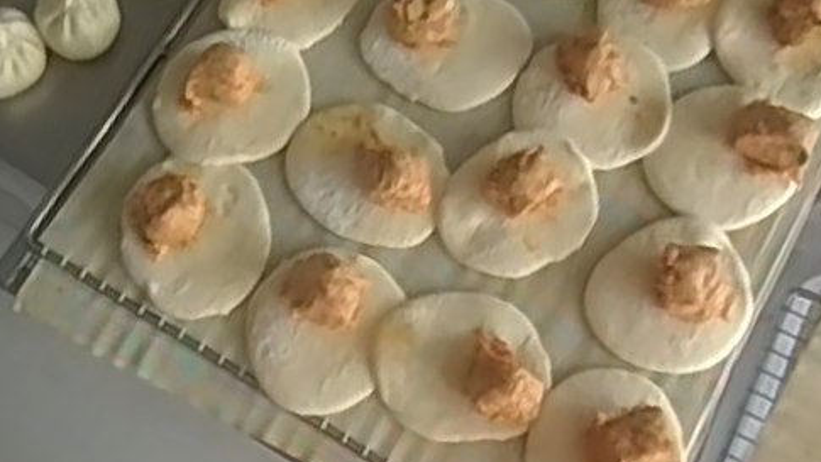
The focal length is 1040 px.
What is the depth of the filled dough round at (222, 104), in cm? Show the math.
Endpoints: (151, 101), (311, 101)
True size ≈ 9.7 cm
Size in the image = 311 − 151 = 160 px
Depth = focal length × true size ÷ size in the image = 1040 × 9.7 ÷ 160 = 63.0 cm
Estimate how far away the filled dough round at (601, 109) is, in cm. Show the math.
Endpoints: (511, 100), (671, 100)
True size ≈ 9.8 cm
Size in the image = 671 − 511 = 160 px
Depth = focal length × true size ÷ size in the image = 1040 × 9.8 ÷ 160 = 63.7 cm
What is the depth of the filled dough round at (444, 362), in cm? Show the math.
Endpoints: (372, 366), (551, 366)
True size ≈ 10.0 cm
Size in the image = 551 − 372 = 179 px
Depth = focal length × true size ÷ size in the image = 1040 × 10.0 ÷ 179 = 58.1 cm
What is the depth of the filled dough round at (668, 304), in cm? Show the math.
Endpoints: (582, 295), (753, 295)
True size ≈ 9.7 cm
Size in the image = 753 − 582 = 171 px
Depth = focal length × true size ÷ size in the image = 1040 × 9.7 ÷ 171 = 59.0 cm
